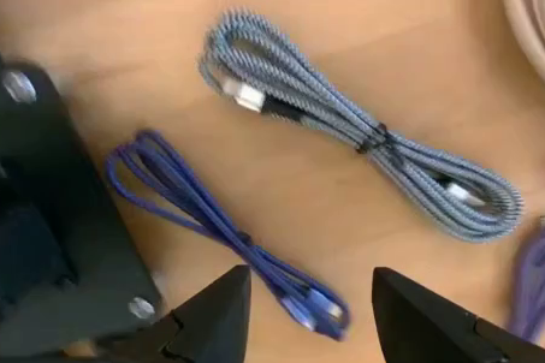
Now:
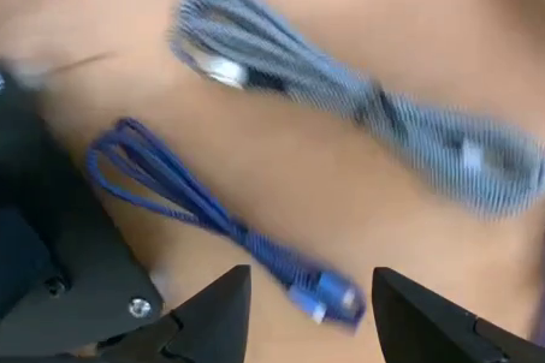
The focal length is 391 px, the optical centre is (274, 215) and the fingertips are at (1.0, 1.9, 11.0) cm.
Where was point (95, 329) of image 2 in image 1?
[96, 323]
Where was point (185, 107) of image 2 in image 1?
[201, 123]
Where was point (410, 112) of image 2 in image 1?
[409, 150]
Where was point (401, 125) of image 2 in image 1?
[399, 160]
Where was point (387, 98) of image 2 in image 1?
[390, 136]
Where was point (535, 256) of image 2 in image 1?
[504, 283]
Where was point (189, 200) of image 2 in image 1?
[199, 210]
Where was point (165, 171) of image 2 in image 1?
[179, 181]
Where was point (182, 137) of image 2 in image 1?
[197, 151]
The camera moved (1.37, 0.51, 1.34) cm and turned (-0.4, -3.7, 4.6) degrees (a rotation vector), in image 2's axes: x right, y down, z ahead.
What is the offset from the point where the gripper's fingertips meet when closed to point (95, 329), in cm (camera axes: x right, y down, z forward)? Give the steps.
In image 1: (96, 323)
Lens distortion: small
Corrected for the turn = (96, 323) rotated by (0.4, 3.7, -4.6) degrees = (135, 330)
Parallax in x = 135 − 95 = 40 px
Pixels from centre = 135 − 274 = -139 px
Depth = (focal length × move right − pixels from centre × move ahead) ÷ parallax = (391 × 1.37 − (-139) × 1.34) ÷ 40 = (535.67 − (-186.26)) ÷ 40 = 721.93 ÷ 40 = 18.0 cm
Right of the camera = (x − centre x) × depth ÷ focal length = (95 − 274) × 18.0 ÷ 391 = -8.2 cm
Down from the camera = (y − centre y) × depth ÷ focal length = (329 − 215) × 18.0 ÷ 391 = 5.2 cm
Offset = (right, down, depth) − fingertips = (-8.2, 5.2, 18.0) − (1.0, 1.9, 11.0) = (-9.2, 3.3, 7.0) cm
Between the fingers? no
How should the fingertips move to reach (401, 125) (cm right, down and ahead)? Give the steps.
In image 1: (399, 160)
Lens distortion: small
Corrected for the turn = (399, 160) rotated by (0.4, 3.7, -4.6) degrees = (422, 145)
Parallax in x = 422 − 401 = 21 px
Pixels from centre = 422 − 274 = 148 px
Depth = (focal length × move right − pixels from centre × move ahead) ÷ parallax = (391 × 1.37 − 148 × 1.34) ÷ 21 = (535.67 − 198.32) ÷ 21 = 337.35 ÷ 21 = 16.1 cm
Right of the camera = (x − centre x) × depth ÷ focal length = (401 − 274) × 16.1 ÷ 391 = 5.2 cm
Down from the camera = (y − centre y) × depth ÷ focal length = (125 − 215) × 16.1 ÷ 391 = -3.7 cm
Offset = (right, down, depth) − fingertips = (5.2, -3.7, 16.1) − (1.0, 1.9, 11.0) = (4.2, -5.6, 5.1) cm
Between the fingers? no
